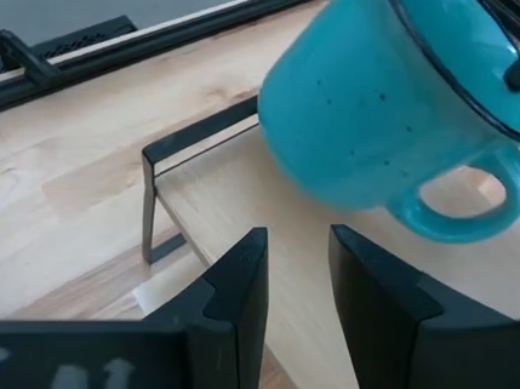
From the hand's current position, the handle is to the right.
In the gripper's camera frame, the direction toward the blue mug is up.
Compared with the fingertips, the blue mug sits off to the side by 3.9cm right.
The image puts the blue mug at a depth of 15.0cm.
